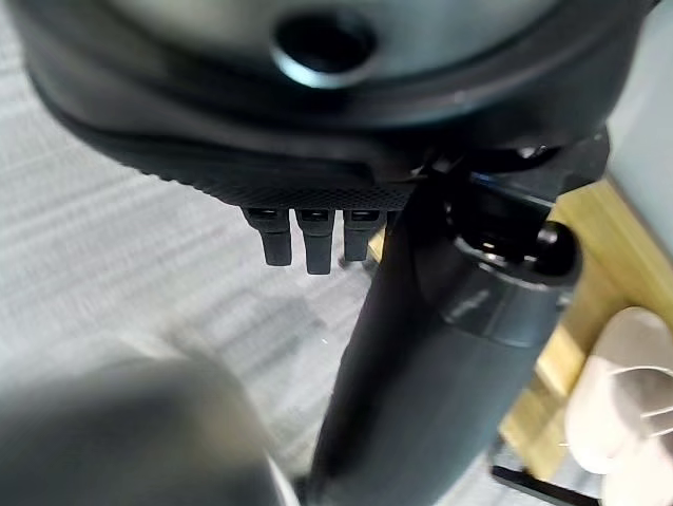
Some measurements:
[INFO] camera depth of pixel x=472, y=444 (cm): 6
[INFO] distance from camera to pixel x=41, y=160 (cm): 55
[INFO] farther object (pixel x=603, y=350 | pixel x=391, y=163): pixel x=603, y=350
